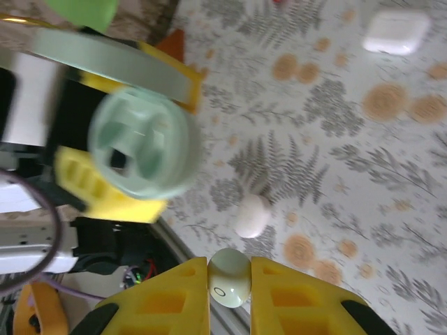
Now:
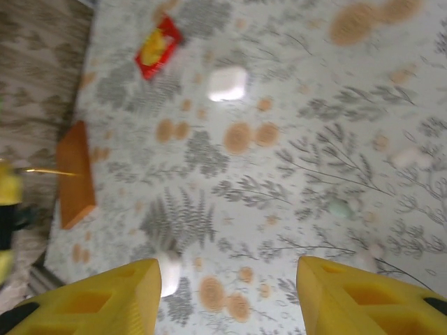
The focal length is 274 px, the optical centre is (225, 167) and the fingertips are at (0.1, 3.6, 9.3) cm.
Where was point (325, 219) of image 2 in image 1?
out of view
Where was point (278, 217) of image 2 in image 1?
[411, 205]
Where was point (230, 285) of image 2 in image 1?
[325, 252]
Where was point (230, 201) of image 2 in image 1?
[352, 169]
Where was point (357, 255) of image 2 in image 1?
out of view
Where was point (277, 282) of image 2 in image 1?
[386, 268]
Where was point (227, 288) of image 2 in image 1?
[319, 253]
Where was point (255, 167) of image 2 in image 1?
[398, 142]
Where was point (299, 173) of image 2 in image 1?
out of view
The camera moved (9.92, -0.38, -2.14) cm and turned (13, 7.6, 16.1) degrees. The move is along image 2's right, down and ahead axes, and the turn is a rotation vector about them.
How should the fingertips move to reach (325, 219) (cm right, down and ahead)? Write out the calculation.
In image 1: out of view, so can't triangulate
Depth: about 26.4 cm
Right of the camera = (x - centre x) * depth / focal length = (325 - 225) * 26.4 / 274 = 9.6 cm
Down from the camera = (y - centre y) * depth / focal length = (219 - 167) * 26.4 / 274 = 5.0 cm
From the fingertips = (right, down, depth) - fingertips = (9.6, 5.0, 26.4) - (0.1, 3.6, 9.3) = (9.5, 1.4, 17.1) cm
Would closing now pinch that exact spot? no
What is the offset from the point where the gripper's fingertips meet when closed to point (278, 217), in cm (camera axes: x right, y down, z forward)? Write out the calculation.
In image 1: (411, 205)
Lens distortion: small
With the camera's turn undone = (411, 205) rotated by (-13, -7.6, -16.1) degrees = (379, 218)
Shift in x = 379 - 278 = 101 px
Pixels from centre = 379 - 225 = 154 px
Depth = (focal length * move right - pixels from centre * move ahead) / shift = (274 * 9.92 - 154 * (-2.14)) / 101 = (2718.08 - (-329.56)) / 101 = 3047.64 / 101 = 30.2 cm
Right of the camera = (x - centre x) * depth / focal length = (278 - 225) * 30.2 / 274 = 5.8 cm
Down from the camera = (y - centre y) * depth / focal length = (217 - 167) * 30.2 / 274 = 5.5 cm
From the fingertips = (right, down, depth) - fingertips = (5.8, 5.5, 30.2) - (0.1, 3.6, 9.3) = (5.7, 1.9, 20.9) cm
Would closing now pinch that exact spot? no
